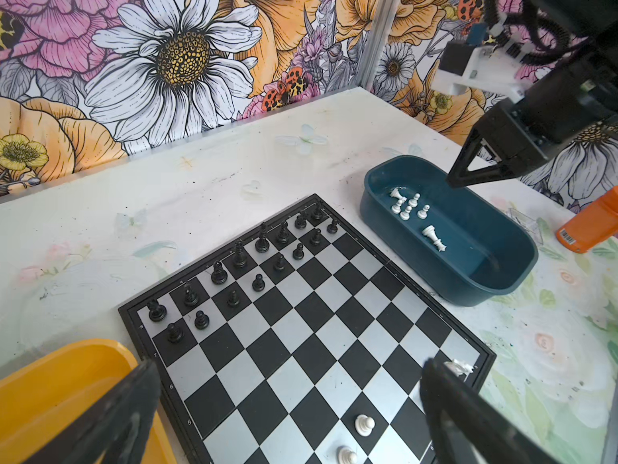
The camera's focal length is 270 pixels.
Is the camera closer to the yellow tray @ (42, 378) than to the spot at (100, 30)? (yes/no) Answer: Yes
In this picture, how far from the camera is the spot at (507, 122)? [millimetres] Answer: Estimated at 256 millimetres.
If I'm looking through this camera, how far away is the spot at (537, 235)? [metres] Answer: Maybe 0.531 metres.
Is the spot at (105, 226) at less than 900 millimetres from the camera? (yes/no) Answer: Yes
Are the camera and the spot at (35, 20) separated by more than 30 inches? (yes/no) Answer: No
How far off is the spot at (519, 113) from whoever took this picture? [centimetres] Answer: Depth: 26.3 centimetres.
